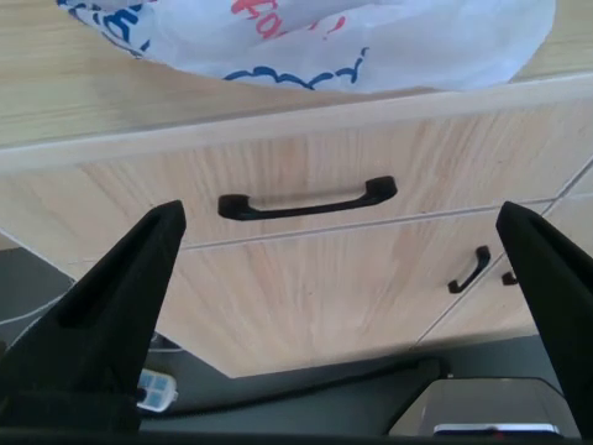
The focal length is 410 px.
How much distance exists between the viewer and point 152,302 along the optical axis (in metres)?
0.108

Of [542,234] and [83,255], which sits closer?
[542,234]

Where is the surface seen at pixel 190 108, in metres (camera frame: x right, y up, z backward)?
(-0.059, 0.064, -0.236)

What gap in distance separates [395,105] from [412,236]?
184 mm

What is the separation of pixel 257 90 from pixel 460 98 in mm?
116

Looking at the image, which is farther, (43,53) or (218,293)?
(218,293)

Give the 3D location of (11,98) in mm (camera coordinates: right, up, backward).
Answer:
(-165, 72, -250)

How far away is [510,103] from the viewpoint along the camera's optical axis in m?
0.241

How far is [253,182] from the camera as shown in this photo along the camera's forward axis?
28.4 cm

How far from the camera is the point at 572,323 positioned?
0.303 ft

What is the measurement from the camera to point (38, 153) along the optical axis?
0.776ft

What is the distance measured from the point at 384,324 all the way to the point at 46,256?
1.693 ft

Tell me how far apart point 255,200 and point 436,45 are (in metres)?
0.162

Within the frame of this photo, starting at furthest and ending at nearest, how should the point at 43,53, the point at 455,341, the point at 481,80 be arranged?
the point at 455,341, the point at 43,53, the point at 481,80

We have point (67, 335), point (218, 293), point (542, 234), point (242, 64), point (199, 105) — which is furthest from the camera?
point (218, 293)

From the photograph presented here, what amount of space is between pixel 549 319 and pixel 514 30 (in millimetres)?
159

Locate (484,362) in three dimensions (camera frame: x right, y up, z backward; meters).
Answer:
(0.460, -0.341, -0.979)

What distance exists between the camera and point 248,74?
172 mm

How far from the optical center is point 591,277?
0.095 meters

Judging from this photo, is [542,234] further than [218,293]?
No

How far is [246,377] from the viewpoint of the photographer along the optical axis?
99.7 cm

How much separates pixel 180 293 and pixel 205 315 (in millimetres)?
93

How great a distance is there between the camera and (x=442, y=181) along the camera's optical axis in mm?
309
